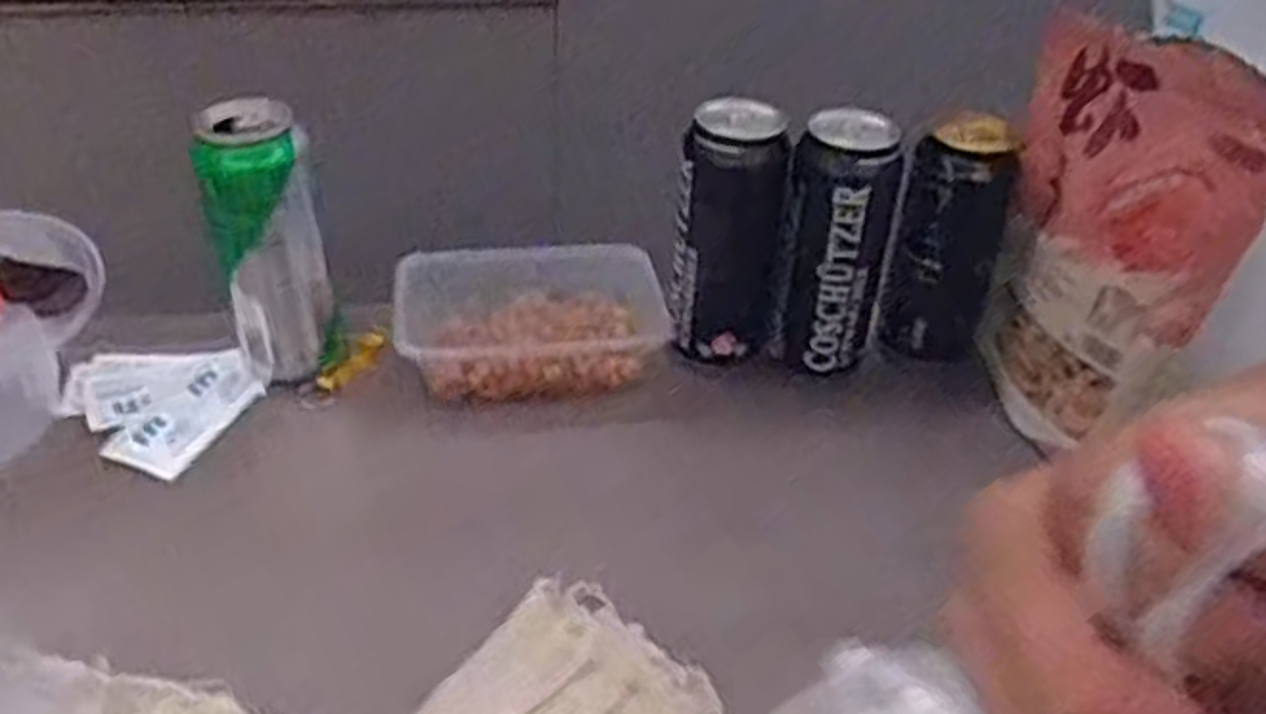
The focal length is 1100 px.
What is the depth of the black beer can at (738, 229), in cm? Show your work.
Edges: (741, 96), (708, 362)
True size ≈ 16.9 cm
Size in the image = sqrt((741 - 708)^2 + (362 - 96)^2) = 268 px
Depth = focal length * true size / size in the image = 1100 * 16.9 / 268 = 69.4 cm
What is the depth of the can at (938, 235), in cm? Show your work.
Edges: (976, 112), (922, 359)
True size ≈ 16.3 cm
Size in the image = sqrt((976 - 922)^2 + (359 - 112)^2) = 253 px
Depth = focal length * true size / size in the image = 1100 * 16.3 / 253 = 70.9 cm
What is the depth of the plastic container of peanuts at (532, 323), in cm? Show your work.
Edges: (392, 334), (671, 319)
True size ≈ 18.0 cm
Size in the image = sqrt((671 - 392)^2 + (334 - 319)^2) = 279 px
Depth = focal length * true size / size in the image = 1100 * 18.0 / 279 = 71.0 cm
